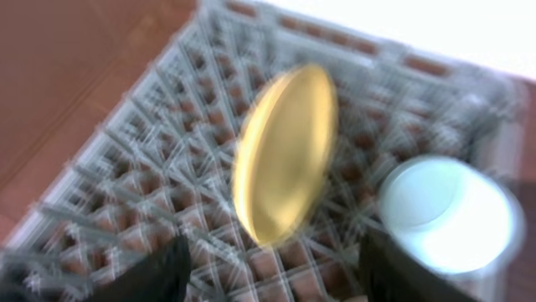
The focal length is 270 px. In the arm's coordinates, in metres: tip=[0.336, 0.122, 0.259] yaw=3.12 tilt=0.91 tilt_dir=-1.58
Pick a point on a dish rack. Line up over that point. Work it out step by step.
Dish rack: at (140, 189)
Where the gripper would land: (269, 272)
Error right in the image ≈ -0.179 m
Error up in the image ≈ 0.102 m
Image right, in the arm's axes = (cos(yaw), sin(yaw)) = (cos(3.12), sin(3.12)) = (-1.000, 0.022)
Image up, in the arm's axes = (-sin(yaw), cos(yaw)) = (-0.022, -1.000)
Move = error right · image right + error up · image up = -0.179 · (-1.000, 0.022) + 0.102 · (-0.022, -1.000) = (0.177, -0.106) m
Goal = tip + move = (0.336, 0.122) + (0.177, -0.106) = (0.513, 0.016) m
Distance to move = √(0.177² + (-0.106)²) = 0.206 m
Lined up to begin with (within 0.02 m)? 0.206 ≥ 0.02, so no
